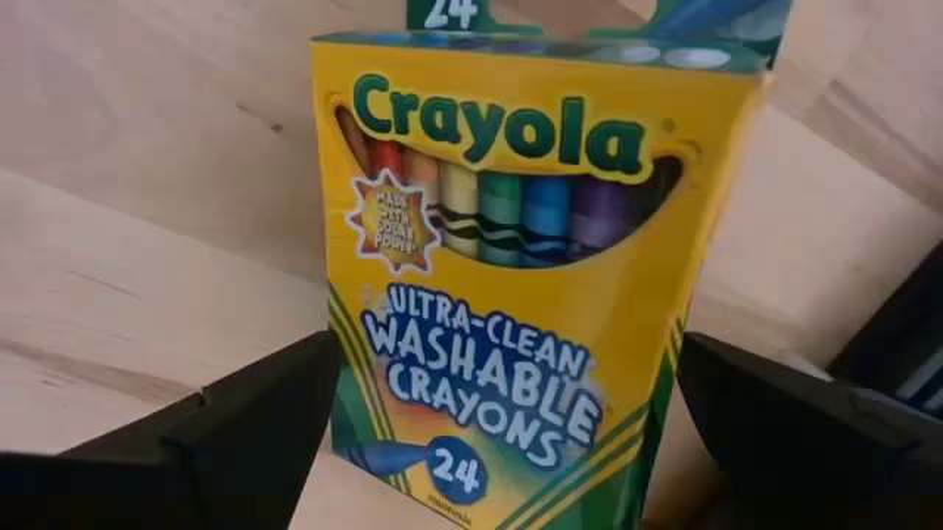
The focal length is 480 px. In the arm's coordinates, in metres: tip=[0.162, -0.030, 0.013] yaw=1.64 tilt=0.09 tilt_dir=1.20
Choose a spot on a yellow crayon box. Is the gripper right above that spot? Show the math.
Yellow crayon box: pixel (516, 280)
Spot straight below the gripper: (514, 350)
Gap right in the image: about -0.003 m
Gap up in the image: about 0.025 m
Image right, in the arm's axes = (cos(yaw), sin(yaw)) = (cos(1.64), sin(1.64)) = (-0.069, 0.998)
Image up, in the arm's axes = (-sin(yaw), cos(yaw)) = (-0.998, -0.069)
Move = gap right * image right + gap up * image up = -0.003 * (-0.069, 0.998) + 0.025 * (-0.998, -0.069) = (-0.025, -0.005) m
Target = tip + move = (0.162, -0.030) + (-0.025, -0.005) = (0.137, -0.035) m
Distance to move = sqrt((-0.025)^2 + (-0.005)^2) = 0.025 m
Lined up (within 0.02 m)? 0.025 >= 0.02, so no
